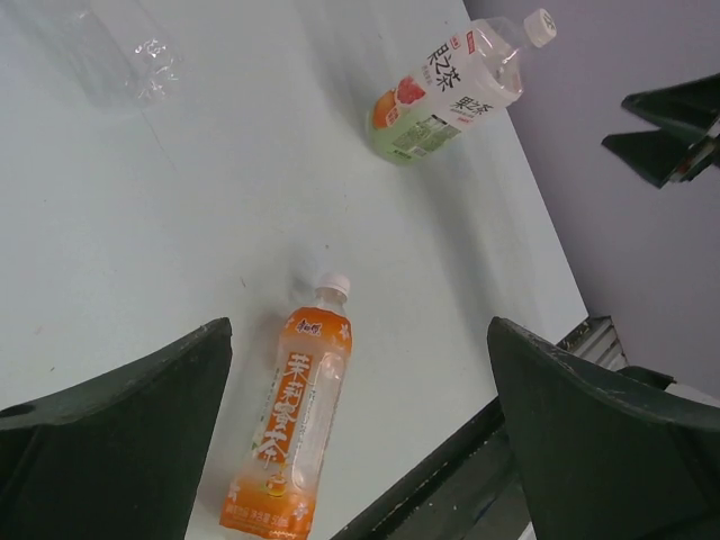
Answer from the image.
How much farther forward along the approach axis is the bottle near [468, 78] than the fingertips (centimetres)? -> 35 cm
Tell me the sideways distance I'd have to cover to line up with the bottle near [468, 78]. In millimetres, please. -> 109 mm to the right
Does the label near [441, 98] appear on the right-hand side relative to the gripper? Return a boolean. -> true
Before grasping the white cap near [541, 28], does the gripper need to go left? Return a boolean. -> false
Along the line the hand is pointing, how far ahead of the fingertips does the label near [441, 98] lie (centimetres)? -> 36 cm
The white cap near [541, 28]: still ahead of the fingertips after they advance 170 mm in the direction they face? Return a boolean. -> true
